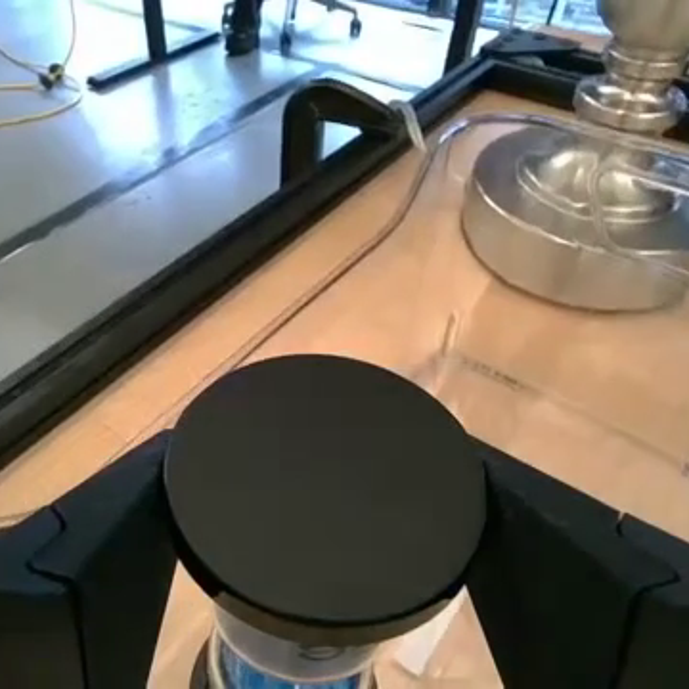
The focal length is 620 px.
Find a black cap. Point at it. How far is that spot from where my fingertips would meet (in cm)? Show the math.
Where the fingertips would meet: pixel (311, 459), depth ≈ 11.0 cm
Black cap: pixel (328, 490), depth ≈ 8.5 cm
Forward = object depth - fingertip depth = 8.5 - 11.0 = -2.5 cm
Right of the fingertips ≈ 0.0 cm
Down from the fingertips ≈ 0.0 cm
Distance = √(forward² + right² + down²) = √((-2.5)² + 0.0² + 0.0²) = 2.5 cm
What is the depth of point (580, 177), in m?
0.294
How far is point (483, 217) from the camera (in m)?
0.315
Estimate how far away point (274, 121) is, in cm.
235.1
